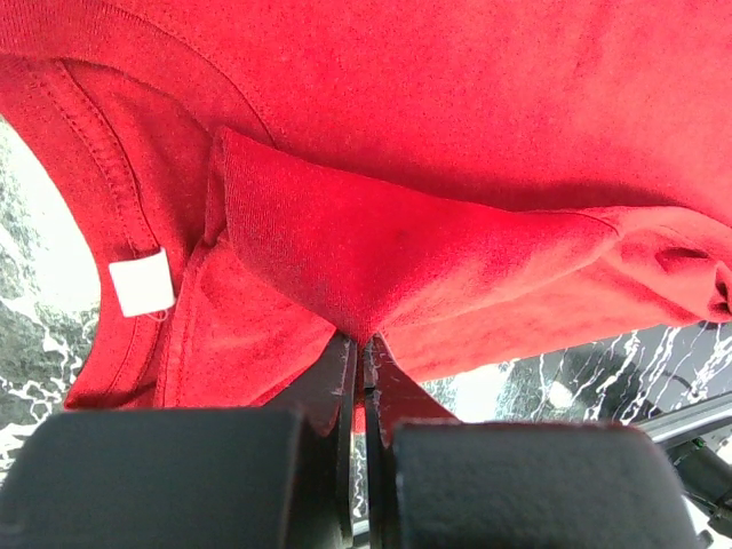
Query: Tell me the distance between the camera and the red cloth near (x=488, y=182). Answer in a sentence.
Result: The red cloth near (x=488, y=182) lies at roughly 22.9 centimeters from the camera.
Query: From this photo, how wide is the small white neck tag near (x=143, y=285)? Answer in a sentence.
Result: The small white neck tag near (x=143, y=285) is approximately 2.1 centimeters in width.
Query: distance camera the small white neck tag near (x=143, y=285)
Answer in a sentence.
Result: The depth of the small white neck tag near (x=143, y=285) is 18.0 centimeters.
